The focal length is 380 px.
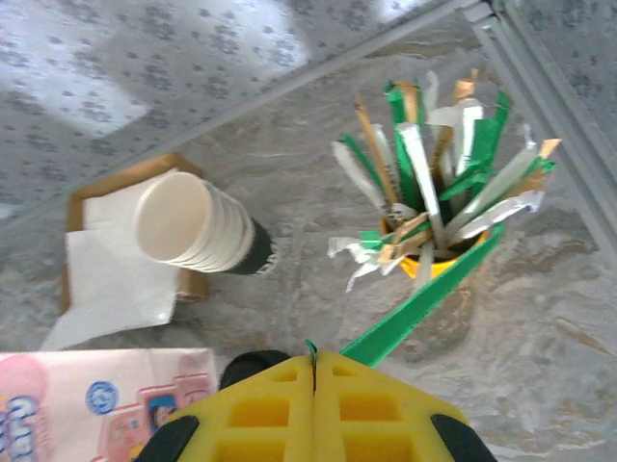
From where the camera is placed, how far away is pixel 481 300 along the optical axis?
40.2 centimetres

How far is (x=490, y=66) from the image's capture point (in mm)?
473

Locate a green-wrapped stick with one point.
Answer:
[424, 299]

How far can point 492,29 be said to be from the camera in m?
0.501

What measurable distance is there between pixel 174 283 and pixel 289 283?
0.479ft

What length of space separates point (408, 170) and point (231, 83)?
1.250 ft

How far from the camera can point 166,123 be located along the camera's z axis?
0.628 m

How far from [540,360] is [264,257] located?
12.28 inches

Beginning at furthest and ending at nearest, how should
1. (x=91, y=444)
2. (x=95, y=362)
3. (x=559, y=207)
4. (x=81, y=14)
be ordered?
(x=81, y=14)
(x=559, y=207)
(x=95, y=362)
(x=91, y=444)

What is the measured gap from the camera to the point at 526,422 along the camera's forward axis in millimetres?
359

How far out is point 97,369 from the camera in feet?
1.109

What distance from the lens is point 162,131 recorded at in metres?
0.642

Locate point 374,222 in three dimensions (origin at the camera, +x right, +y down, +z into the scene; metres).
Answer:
(0.080, -0.011, 0.469)

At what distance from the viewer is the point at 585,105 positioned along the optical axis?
1.471ft

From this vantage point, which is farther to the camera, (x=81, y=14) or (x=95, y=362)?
(x=81, y=14)

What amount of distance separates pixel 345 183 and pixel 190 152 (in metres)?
0.276

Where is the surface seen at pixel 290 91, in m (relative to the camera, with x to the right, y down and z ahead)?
(-0.029, -0.214, 0.576)

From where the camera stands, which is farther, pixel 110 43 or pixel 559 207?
pixel 110 43
